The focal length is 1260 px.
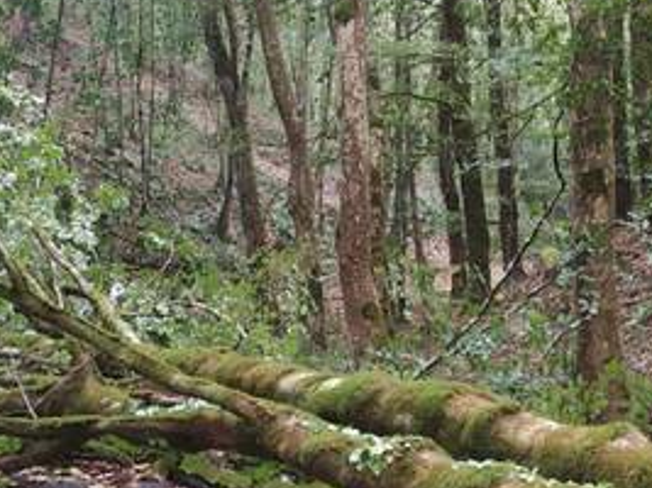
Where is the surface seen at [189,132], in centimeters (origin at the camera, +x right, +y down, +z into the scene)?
(-365, -294, 3372)

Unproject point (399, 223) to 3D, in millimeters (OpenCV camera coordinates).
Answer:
(1383, -383, 24035)

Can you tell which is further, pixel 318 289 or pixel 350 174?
pixel 318 289

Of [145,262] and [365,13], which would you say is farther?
[145,262]

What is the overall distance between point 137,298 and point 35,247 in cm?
144

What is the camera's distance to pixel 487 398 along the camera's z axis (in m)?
8.05

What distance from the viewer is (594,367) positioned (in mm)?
10426

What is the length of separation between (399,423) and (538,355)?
221 inches

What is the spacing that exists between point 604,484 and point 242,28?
2723cm

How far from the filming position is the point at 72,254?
11.7 metres

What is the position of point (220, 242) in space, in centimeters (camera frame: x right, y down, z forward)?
(-228, -2, 2730)

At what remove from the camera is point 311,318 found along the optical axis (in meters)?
17.7

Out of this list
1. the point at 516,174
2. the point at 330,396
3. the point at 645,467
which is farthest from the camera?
the point at 516,174

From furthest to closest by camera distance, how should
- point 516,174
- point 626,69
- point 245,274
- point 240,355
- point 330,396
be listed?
point 516,174 > point 245,274 > point 626,69 > point 240,355 > point 330,396

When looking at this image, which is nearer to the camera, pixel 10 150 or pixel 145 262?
pixel 10 150

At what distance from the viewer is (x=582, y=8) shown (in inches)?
387

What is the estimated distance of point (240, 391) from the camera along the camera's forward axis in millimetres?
9371

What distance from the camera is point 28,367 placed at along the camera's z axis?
11.0 metres

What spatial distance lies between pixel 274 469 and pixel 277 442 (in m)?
0.53

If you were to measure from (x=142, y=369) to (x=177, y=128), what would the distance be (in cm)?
2136

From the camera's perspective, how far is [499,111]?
51.9ft

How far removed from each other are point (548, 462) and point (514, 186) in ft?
39.7

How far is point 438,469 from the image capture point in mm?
7089
